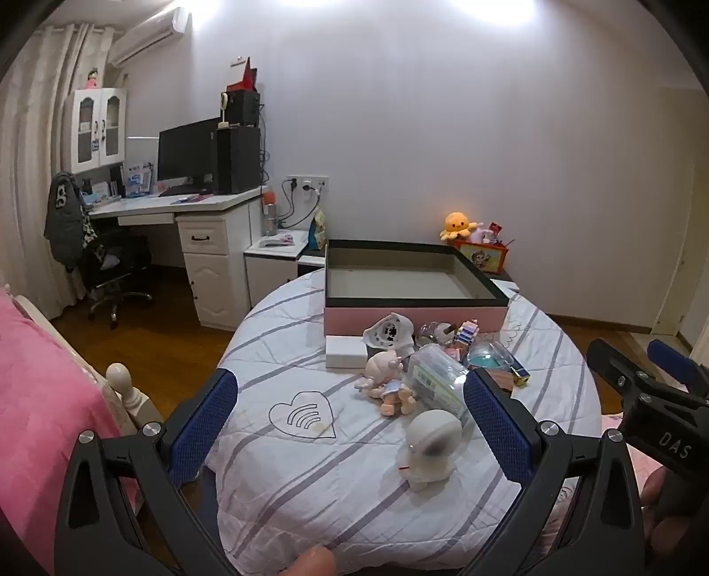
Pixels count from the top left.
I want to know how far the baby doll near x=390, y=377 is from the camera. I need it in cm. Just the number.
28.1
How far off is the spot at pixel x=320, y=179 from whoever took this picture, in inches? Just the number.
59.6
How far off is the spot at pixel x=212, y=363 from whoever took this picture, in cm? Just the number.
122.2
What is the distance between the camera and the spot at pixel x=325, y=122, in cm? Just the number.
134.4
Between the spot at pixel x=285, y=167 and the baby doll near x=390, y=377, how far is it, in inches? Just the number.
60.8
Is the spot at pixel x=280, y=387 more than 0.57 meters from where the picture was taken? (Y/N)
N
